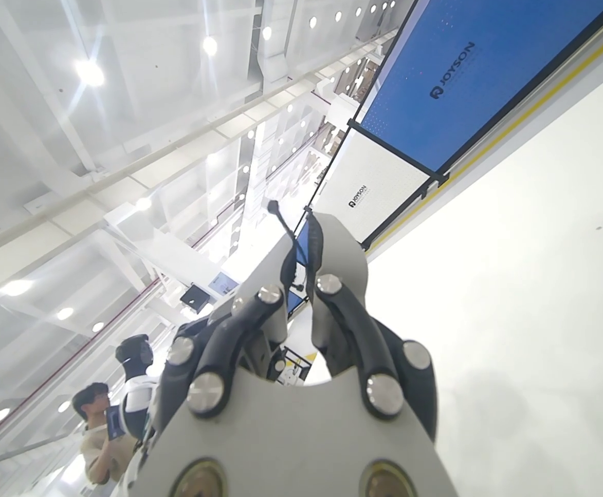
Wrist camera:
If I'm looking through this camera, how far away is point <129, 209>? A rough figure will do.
5.6 m
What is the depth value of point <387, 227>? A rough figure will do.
2.8 m
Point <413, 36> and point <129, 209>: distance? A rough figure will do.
6.5 m
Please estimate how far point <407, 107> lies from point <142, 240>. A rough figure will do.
6.7 m
